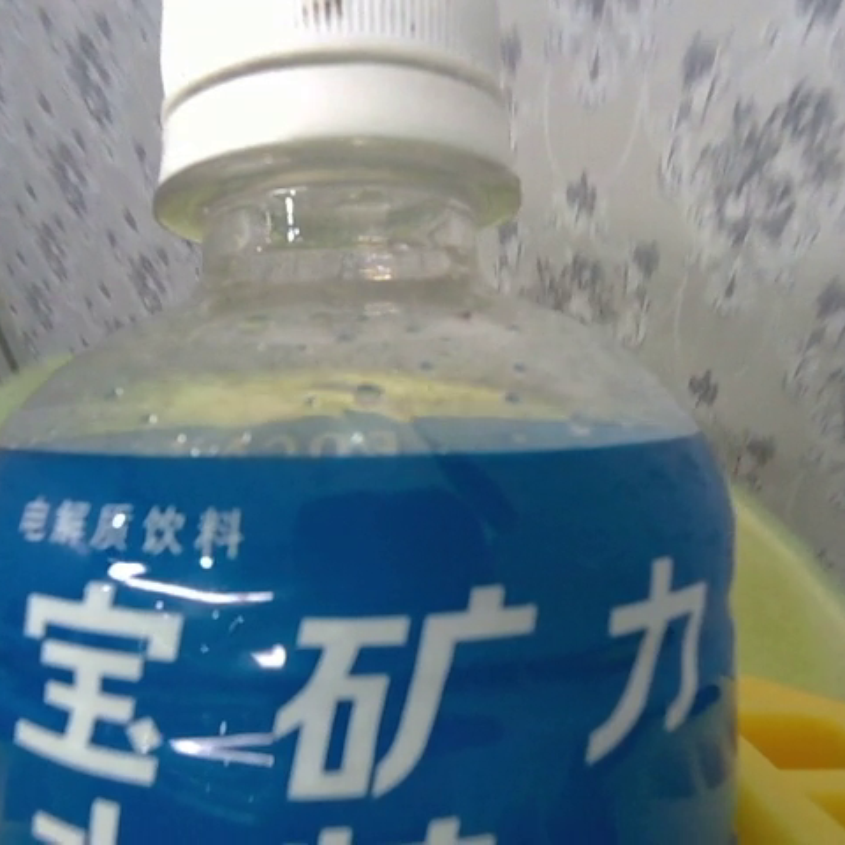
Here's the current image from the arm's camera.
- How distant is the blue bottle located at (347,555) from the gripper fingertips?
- 52 millimeters
